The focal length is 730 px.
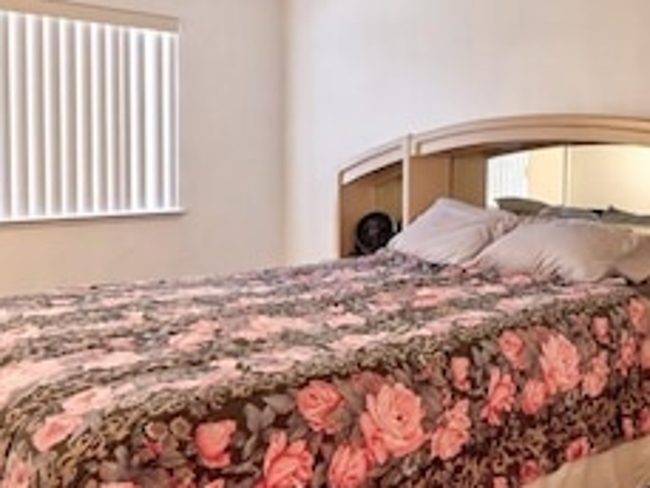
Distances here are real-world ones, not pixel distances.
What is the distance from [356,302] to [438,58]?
6.16 feet

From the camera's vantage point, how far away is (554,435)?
215 centimetres

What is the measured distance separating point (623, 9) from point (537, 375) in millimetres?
1770

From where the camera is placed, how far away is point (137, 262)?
15.4ft

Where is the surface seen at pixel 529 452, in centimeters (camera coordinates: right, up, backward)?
(60, -59, -208)

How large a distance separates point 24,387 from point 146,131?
310 cm

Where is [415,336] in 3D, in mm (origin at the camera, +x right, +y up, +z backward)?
(270, -248, -2041)

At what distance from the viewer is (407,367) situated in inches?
73.6

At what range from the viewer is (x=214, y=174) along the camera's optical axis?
4.89 metres

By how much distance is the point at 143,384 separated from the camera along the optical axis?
5.58 feet

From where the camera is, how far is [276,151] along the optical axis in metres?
5.11

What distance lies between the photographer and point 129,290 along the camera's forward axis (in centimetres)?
279

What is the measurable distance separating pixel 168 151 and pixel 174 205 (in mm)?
334

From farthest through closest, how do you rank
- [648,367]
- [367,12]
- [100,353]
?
[367,12]
[648,367]
[100,353]

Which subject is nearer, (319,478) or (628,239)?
(319,478)

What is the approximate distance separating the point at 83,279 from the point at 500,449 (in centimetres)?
311

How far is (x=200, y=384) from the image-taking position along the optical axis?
1685mm

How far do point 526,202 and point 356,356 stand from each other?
1956mm

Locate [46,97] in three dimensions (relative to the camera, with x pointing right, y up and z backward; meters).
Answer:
(-1.46, 0.83, -4.35)

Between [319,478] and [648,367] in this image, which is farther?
[648,367]

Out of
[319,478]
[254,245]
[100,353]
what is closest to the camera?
[319,478]

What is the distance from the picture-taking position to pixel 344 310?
2394mm
